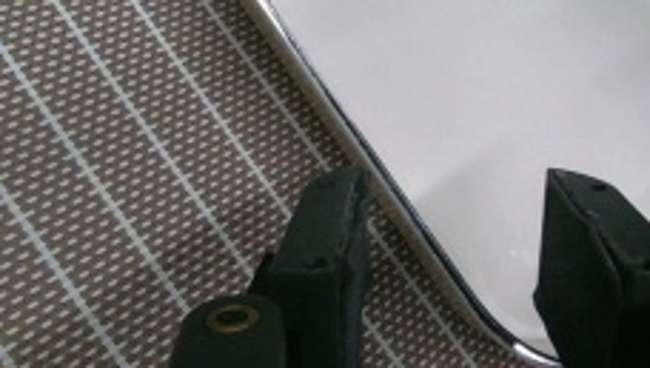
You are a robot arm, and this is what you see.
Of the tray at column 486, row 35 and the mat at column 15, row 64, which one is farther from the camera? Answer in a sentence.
Comparing the mat at column 15, row 64 with the tray at column 486, row 35, the object at greater depth is the tray.
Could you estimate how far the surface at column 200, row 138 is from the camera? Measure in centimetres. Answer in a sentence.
The range from the camera to the surface at column 200, row 138 is 12 cm.
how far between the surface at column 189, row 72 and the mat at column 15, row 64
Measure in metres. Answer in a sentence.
Between the surface at column 189, row 72 and the mat at column 15, row 64, the distance is 0.03 m.
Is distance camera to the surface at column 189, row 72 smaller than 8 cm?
no
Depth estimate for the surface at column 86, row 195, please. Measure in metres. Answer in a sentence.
From where the picture was taken, the surface at column 86, row 195 is about 0.11 m away.
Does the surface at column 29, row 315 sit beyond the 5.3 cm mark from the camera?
yes
